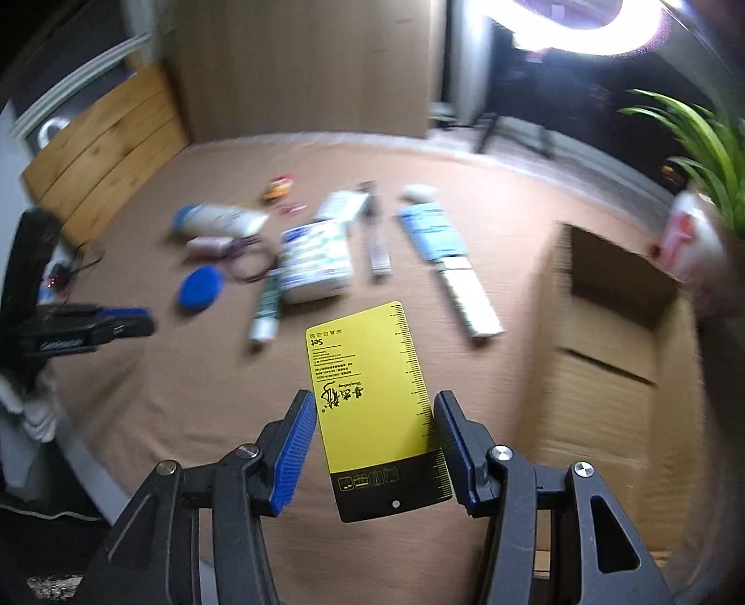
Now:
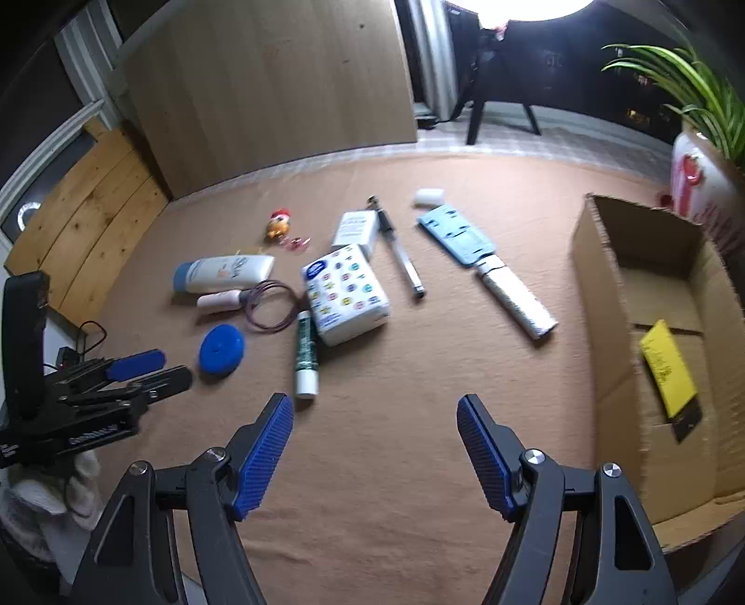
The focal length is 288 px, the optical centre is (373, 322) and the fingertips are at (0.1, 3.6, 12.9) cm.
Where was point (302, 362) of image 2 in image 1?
[260, 312]
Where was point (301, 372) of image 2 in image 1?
[257, 320]
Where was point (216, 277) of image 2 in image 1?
[211, 224]
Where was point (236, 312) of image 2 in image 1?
[219, 259]
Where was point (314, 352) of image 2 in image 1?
[277, 306]
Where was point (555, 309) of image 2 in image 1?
[505, 319]
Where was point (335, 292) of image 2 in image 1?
[304, 258]
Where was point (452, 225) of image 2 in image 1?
[430, 221]
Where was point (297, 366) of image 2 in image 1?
[255, 314]
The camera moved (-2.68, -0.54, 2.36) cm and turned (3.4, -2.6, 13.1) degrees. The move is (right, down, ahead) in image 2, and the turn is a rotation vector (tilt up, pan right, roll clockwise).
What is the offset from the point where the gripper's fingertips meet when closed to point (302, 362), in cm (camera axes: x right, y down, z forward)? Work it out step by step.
Same point in image 1: (260, 312)
Lens distortion: too large to triangulate
Depth ≈ 20.7 cm
Right of the camera ≈ -5.3 cm
Down from the camera ≈ 3.0 cm
Offset = (right, down, depth) - fingertips = (-5.3, 3.0, 20.7) - (0.1, 3.6, 12.9) = (-5.4, -0.6, 7.8) cm
Between the fingers? no
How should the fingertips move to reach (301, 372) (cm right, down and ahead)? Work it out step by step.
Same point in image 1: (257, 320)
Lens distortion: too large to triangulate
Depth ≈ 20.4 cm
Right of the camera ≈ -5.3 cm
Down from the camera ≈ 3.7 cm
Offset = (right, down, depth) - fingertips = (-5.3, 3.7, 20.4) - (0.1, 3.6, 12.9) = (-5.4, 0.1, 7.5) cm
Between the fingers? no
